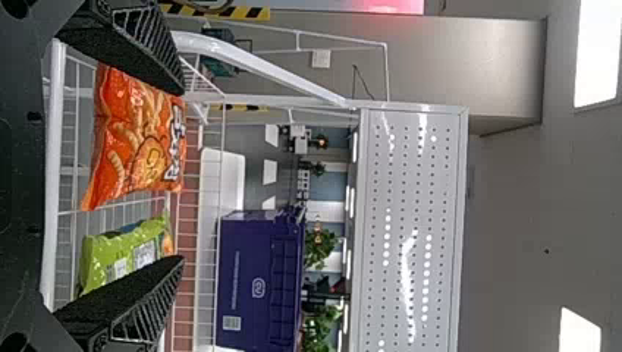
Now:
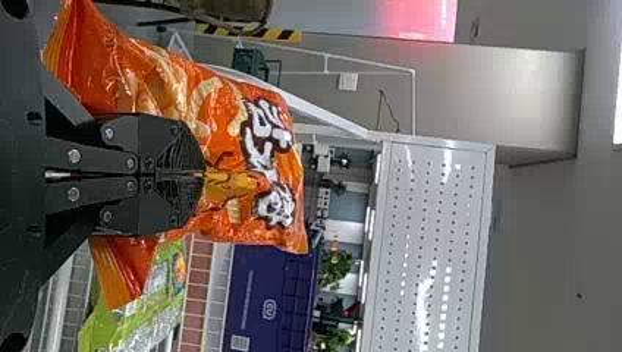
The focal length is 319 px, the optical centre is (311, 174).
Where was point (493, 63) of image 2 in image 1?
[461, 35]
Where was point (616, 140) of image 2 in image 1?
[577, 103]
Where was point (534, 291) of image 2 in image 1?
[507, 251]
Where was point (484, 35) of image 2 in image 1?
[452, 8]
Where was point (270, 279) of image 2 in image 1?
[257, 258]
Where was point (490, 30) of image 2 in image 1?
[457, 2]
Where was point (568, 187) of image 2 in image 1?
[535, 151]
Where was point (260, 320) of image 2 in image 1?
[250, 298]
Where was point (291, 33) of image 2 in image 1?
[259, 10]
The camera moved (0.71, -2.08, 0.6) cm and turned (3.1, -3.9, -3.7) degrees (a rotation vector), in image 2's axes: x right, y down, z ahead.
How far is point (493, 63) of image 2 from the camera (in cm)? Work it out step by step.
Match in image 1: (461, 35)
Lens distortion: small
Corrected for the turn = (461, 35) rotated by (-3.1, 3.9, 3.7) degrees = (493, 61)
Shift in y = 61 - 63 = -2 px, too small to triangulate
Depth ≈ 210.0 cm
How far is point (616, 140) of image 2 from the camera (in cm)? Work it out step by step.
Match in image 1: (577, 103)
Lens distortion: small
Corrected for the turn = (577, 103) rotated by (-3.1, 3.9, 3.7) degrees = (617, 136)
Shift in y = 136 - 140 = -4 px, too small to triangulate
Depth ≈ 176.8 cm
